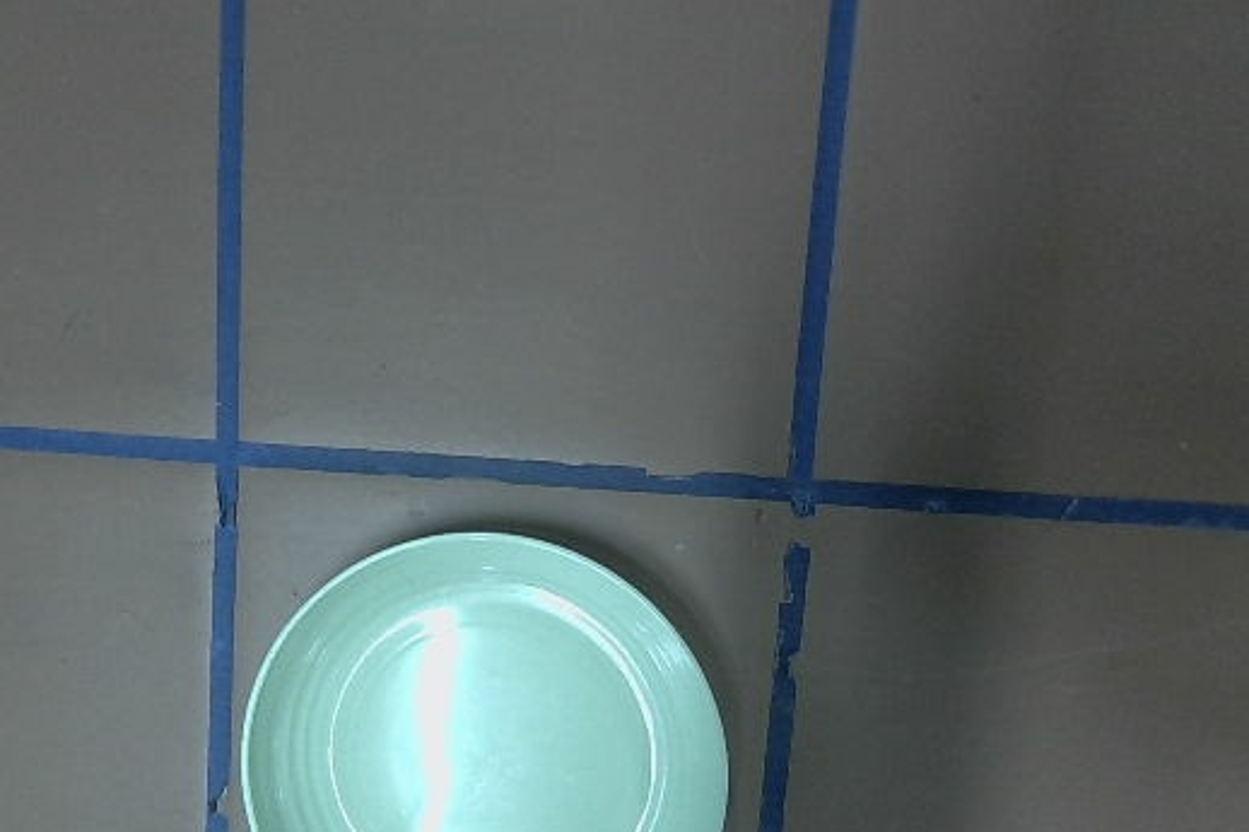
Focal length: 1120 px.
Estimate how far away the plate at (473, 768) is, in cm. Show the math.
Physical size ≈ 20.5 cm
Edge pixels: (242, 770), (726, 770)
Size in pixels = 726 - 242 = 484 px
Distance = focal length * physical size / size in pixels = 1120 * 20.5 / 484 = 47.4 cm
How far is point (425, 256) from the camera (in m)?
0.459
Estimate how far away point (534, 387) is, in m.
0.462
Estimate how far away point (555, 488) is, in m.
0.467
